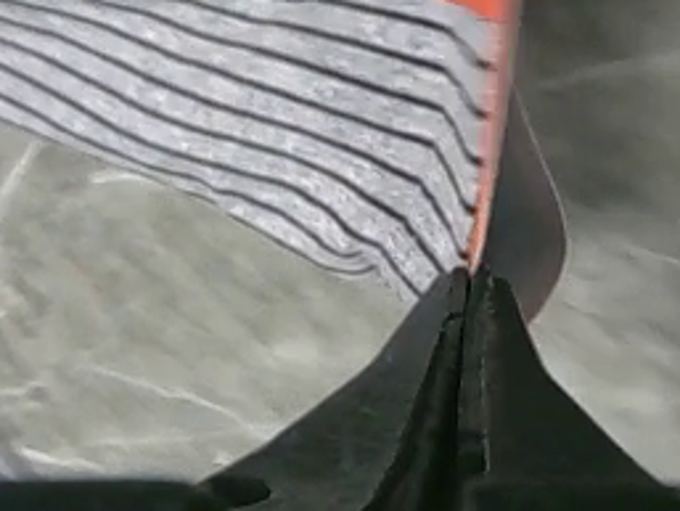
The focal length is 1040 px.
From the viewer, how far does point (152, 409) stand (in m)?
0.30

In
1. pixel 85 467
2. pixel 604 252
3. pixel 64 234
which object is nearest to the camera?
pixel 604 252

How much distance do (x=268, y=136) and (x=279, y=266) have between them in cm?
3.5

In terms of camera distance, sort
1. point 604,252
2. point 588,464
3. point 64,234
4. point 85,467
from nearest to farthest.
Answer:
point 588,464, point 604,252, point 64,234, point 85,467

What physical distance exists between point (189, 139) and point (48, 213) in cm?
6.0

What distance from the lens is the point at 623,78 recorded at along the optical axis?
0.19m

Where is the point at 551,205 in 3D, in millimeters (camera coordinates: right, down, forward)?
(43, -10, 209)

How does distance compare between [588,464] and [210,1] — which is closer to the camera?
[588,464]

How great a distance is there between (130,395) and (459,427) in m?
0.22

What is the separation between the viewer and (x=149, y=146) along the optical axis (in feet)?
0.83

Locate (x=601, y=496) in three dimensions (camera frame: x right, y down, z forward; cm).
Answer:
(0.9, 0.8, 3.4)

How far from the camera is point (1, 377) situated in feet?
1.09

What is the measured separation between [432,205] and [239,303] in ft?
0.21

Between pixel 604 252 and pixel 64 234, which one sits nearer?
pixel 604 252

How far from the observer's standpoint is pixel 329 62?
0.22m

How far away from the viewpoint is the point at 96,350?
0.30m

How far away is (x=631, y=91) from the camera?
7.47 inches

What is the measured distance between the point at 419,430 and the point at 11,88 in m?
0.20

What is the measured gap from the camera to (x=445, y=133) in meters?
0.22

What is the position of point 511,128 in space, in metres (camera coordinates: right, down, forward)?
(0.034, -0.025, 0.205)

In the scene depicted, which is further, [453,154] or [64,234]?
[64,234]

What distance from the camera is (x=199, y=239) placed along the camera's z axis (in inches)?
10.41
